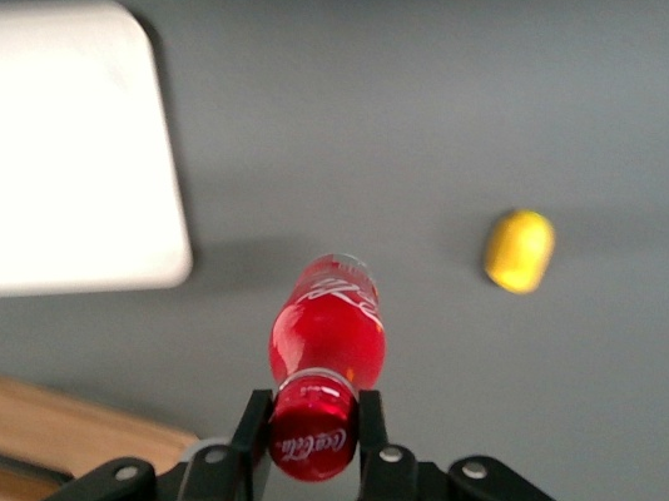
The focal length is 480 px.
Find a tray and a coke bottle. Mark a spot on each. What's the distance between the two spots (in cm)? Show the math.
Tray: pixel (45, 147), depth ≈ 45.9 cm
Coke bottle: pixel (327, 328), depth ≈ 19.1 cm
Offset in the image plane ≈ 30.6 cm
Depth offset = 45.9 − 19.1 = 26.8 cm
Total distance = √(offset in the image plane² + depth offset²) = √(30.6² + 26.8²) = 40.7 cm
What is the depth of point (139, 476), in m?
0.103
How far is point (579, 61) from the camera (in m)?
0.430
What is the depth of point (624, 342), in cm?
53.8
